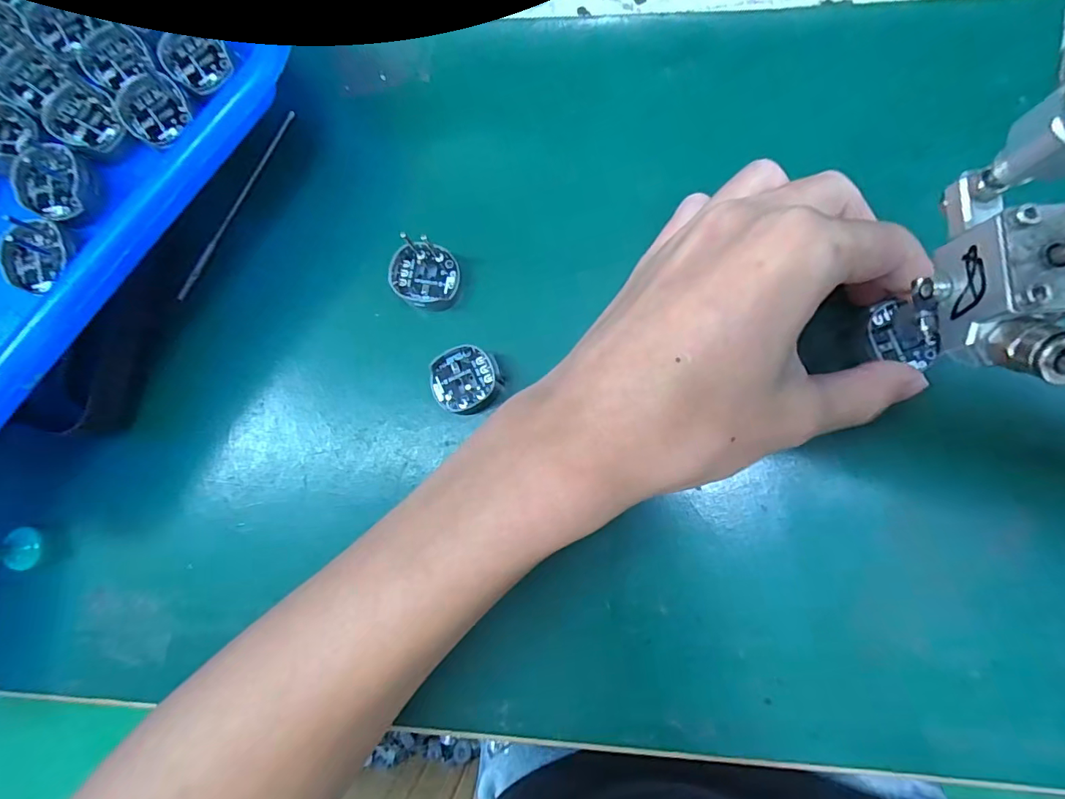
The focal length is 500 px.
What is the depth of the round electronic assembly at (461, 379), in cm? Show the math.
Opposite edges: (430, 379), (503, 379)
Physical size ≈ 2.9 cm
Apparent size = 503 - 430 = 73 px
Distance from the camera = focal length * physical size / apparent size = 500 * 2.9 / 73 = 19.9 cm
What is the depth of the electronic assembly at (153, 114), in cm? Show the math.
Opposite edges: (127, 83), (179, 136)
Physical size ≈ 2.9 cm
Apparent size = sqrt((179 - 127)^2 + (136 - 83)^2) = 74 px
Distance from the camera = focal length * physical size / apparent size = 500 * 2.9 / 74 = 19.6 cm
